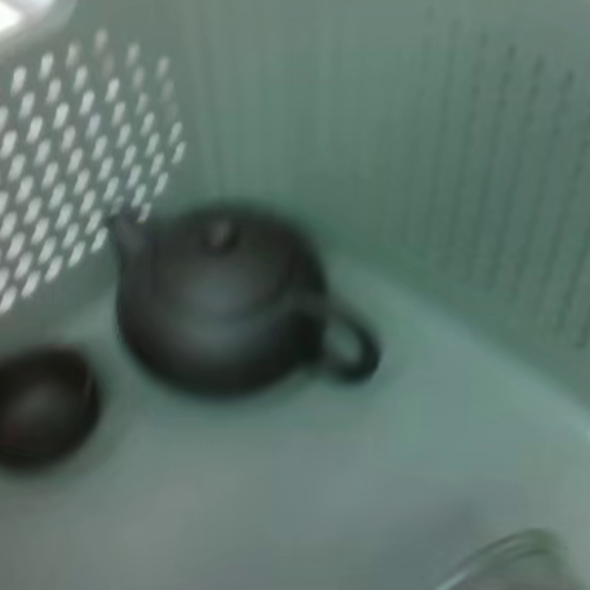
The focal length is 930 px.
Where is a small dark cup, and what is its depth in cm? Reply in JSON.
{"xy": [28, 405], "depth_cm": 35.0}
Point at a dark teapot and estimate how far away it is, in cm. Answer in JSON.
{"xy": [225, 298], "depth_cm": 33.8}
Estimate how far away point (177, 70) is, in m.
0.353
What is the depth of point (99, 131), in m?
0.345
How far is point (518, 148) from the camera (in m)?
0.310
